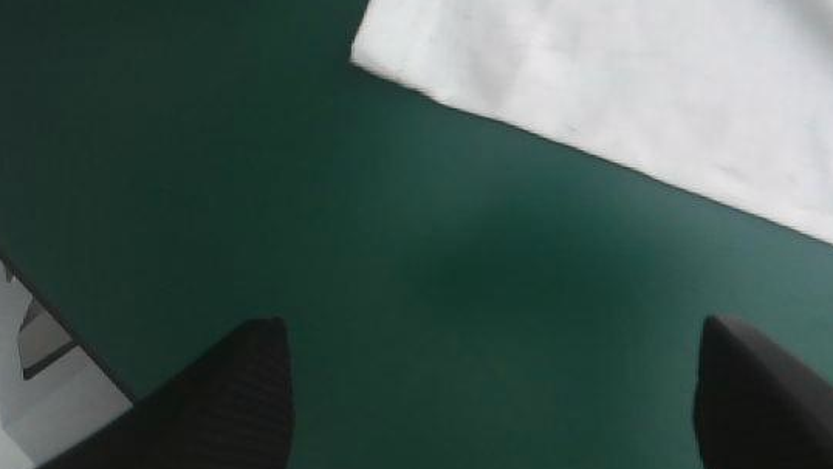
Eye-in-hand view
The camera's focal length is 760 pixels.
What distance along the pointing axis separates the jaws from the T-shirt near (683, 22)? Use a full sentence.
Looking down the gripper's axis, the fingertips are behind the T-shirt near (683, 22) by 12.7 cm.
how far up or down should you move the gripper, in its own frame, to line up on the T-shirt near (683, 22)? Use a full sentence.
In the eye-in-hand camera, the up/down gap between the gripper's aim and the T-shirt near (683, 22) is 3.4 cm up.
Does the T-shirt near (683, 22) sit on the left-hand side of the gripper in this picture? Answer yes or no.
No.
